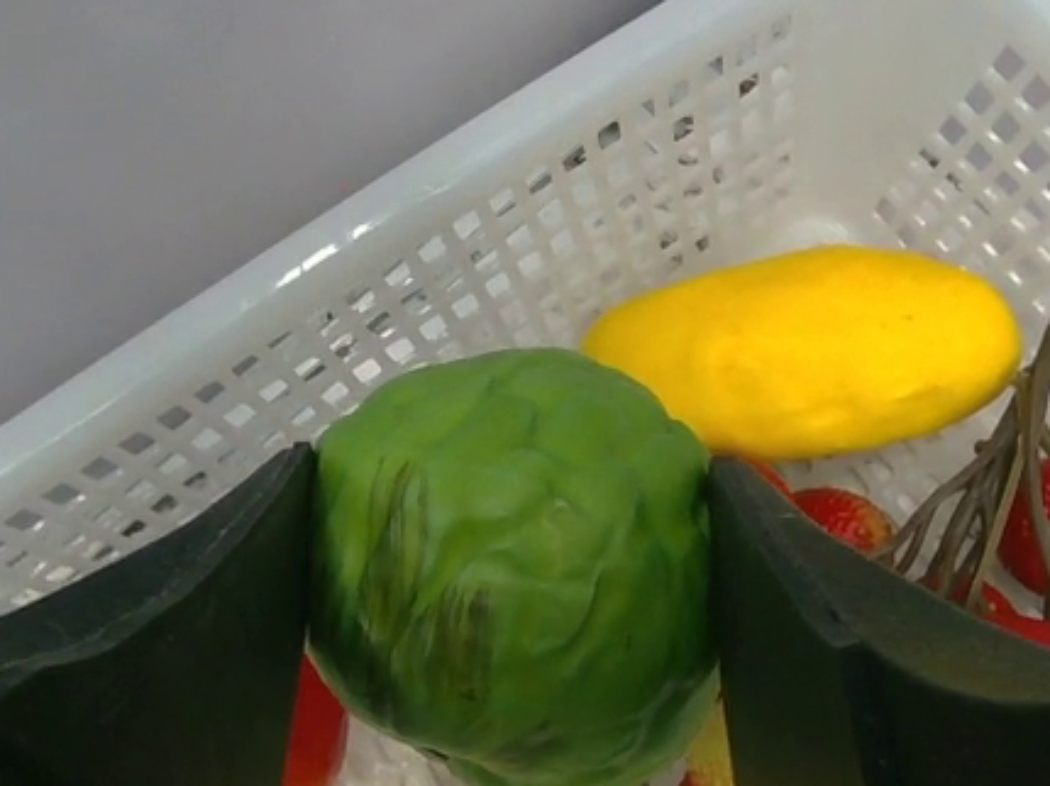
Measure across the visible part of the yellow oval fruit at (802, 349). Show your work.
Real size: about 5.5 cm
Endpoints: (783, 254), (824, 455)
Apparent size = sqrt((824 - 783)^2 + (455 - 254)^2) = 205 px
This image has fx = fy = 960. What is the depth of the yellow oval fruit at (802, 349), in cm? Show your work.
Distance = focal length * real size / apparent size = 960 * 5.5 / 205 = 25.8 cm
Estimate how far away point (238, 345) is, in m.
0.220
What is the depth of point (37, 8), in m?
0.200
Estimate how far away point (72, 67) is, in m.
0.216
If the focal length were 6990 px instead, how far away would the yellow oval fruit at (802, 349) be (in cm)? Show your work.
Distance = focal length * real size / apparent size = 6990 * 5.5 / 205 = 187.5 cm
